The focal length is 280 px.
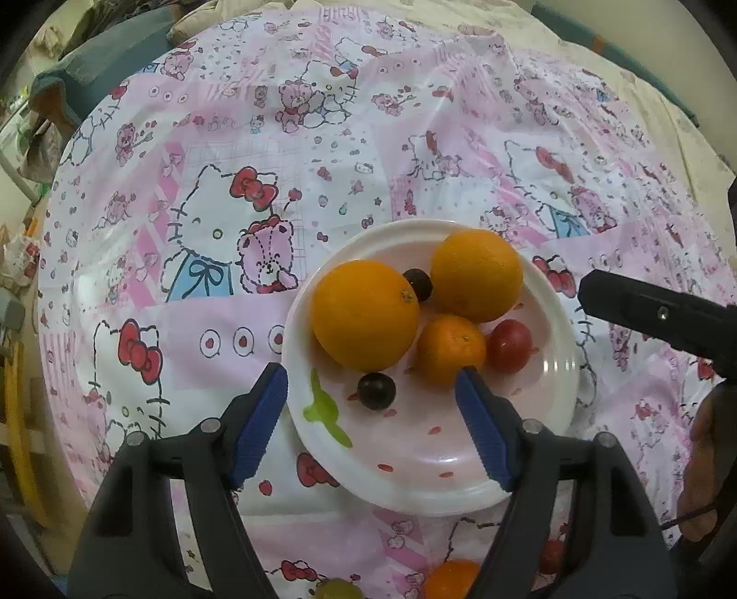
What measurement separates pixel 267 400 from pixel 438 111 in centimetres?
30.0

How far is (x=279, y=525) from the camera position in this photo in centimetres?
12.4

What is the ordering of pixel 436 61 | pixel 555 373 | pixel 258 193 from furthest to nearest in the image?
pixel 436 61 > pixel 258 193 > pixel 555 373

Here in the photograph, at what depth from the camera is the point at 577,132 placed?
0.922 ft

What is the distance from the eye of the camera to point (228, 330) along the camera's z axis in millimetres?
165

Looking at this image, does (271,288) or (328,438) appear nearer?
(328,438)

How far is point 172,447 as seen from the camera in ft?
0.198

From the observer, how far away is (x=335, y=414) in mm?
157

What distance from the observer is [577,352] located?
0.174m

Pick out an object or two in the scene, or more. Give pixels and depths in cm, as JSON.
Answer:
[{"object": "pink-clothed desk", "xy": [231, 230], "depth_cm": 19.5}, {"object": "tomato", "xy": [508, 346], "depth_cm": 16.6}]

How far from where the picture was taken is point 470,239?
0.537ft

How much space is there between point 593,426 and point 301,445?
8.80 inches

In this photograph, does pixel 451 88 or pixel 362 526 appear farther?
pixel 451 88

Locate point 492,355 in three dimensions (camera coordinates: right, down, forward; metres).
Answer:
(0.080, 0.039, 0.171)

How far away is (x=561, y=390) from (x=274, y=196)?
10.15 inches

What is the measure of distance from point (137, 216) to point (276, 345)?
17.6cm

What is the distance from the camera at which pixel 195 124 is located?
0.207 meters

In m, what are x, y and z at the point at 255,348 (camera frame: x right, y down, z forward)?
(-0.071, 0.033, 0.165)
